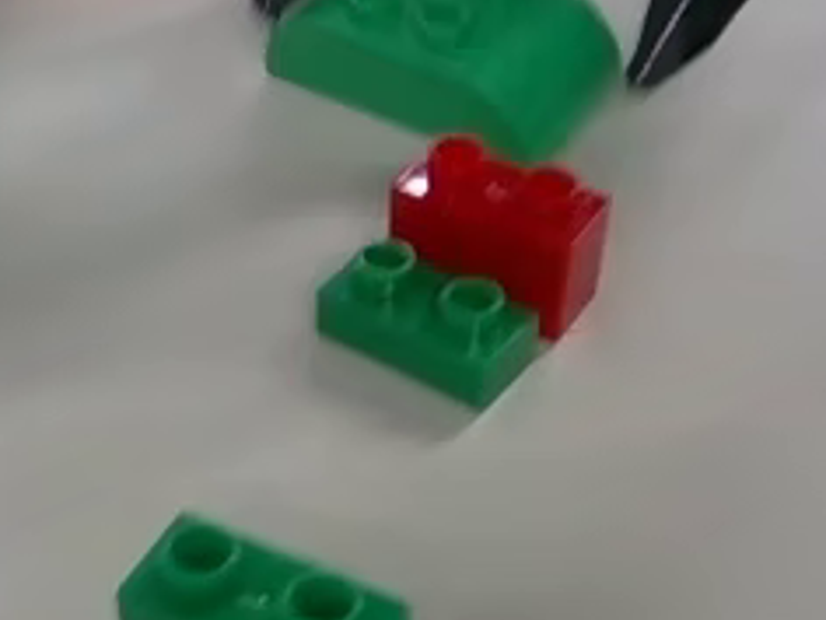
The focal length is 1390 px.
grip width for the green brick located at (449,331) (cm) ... 1.6
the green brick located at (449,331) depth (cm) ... 21.2
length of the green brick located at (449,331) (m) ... 0.034
